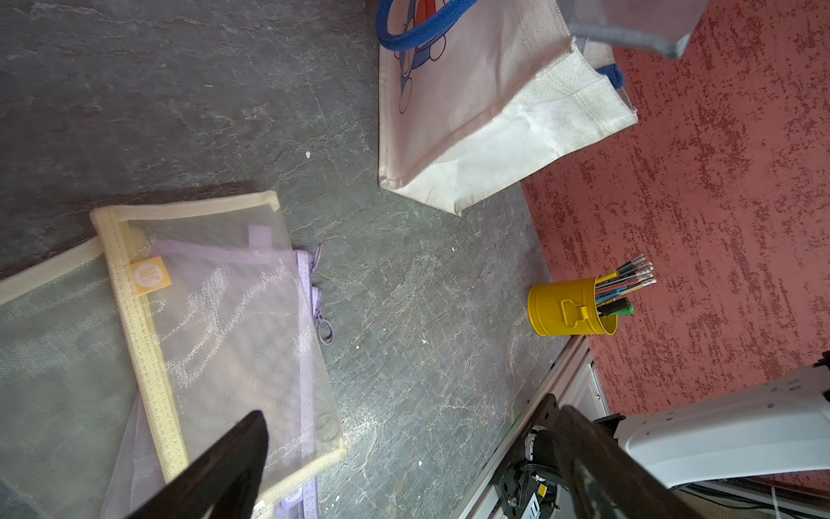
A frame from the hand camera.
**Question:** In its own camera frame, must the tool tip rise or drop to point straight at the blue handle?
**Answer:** Up.

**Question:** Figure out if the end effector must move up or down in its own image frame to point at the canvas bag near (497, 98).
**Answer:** Up.

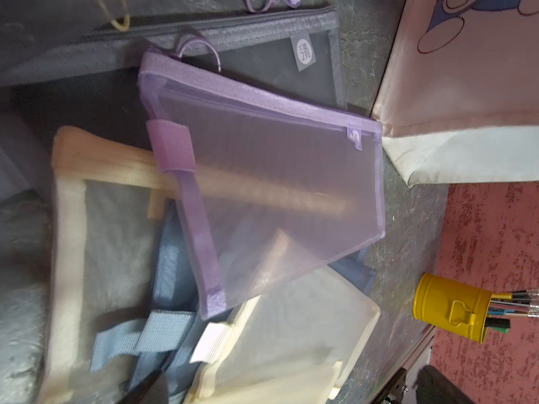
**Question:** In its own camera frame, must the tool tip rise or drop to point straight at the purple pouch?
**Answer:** Up.

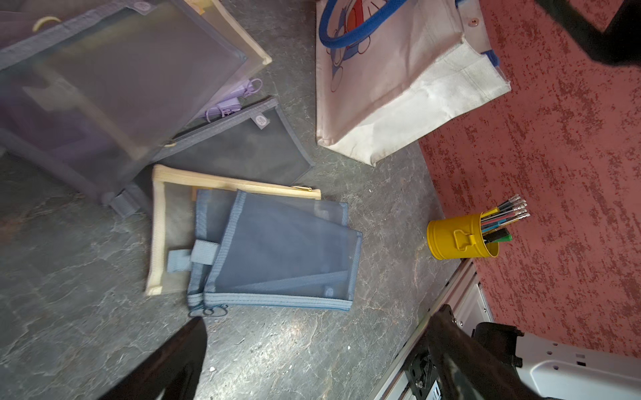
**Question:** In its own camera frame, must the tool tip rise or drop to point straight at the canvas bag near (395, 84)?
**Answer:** Up.

